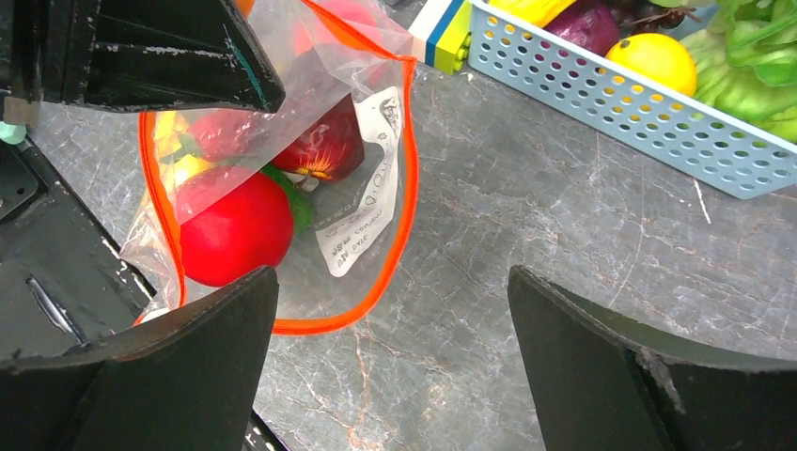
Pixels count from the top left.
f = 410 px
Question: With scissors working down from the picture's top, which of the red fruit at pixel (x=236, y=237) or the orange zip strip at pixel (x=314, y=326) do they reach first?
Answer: the red fruit

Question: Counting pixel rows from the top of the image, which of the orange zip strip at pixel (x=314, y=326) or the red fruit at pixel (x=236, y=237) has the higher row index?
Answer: the orange zip strip

